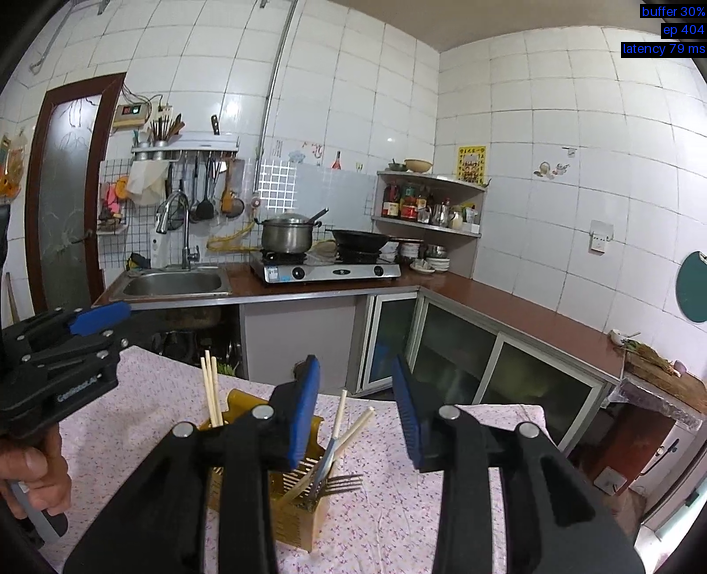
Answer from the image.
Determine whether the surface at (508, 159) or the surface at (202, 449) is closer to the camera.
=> surface at (202, 449)
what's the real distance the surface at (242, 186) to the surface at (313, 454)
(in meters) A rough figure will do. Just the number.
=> 1.4
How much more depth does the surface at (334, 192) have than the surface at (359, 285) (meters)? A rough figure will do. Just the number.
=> 0.4
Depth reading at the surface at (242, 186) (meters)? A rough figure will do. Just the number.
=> 1.3
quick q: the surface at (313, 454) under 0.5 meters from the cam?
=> Yes.
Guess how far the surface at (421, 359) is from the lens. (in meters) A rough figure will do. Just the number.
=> 1.5
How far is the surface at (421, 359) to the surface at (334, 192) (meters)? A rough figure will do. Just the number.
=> 1.1
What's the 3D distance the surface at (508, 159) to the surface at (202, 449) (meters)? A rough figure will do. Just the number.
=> 1.9
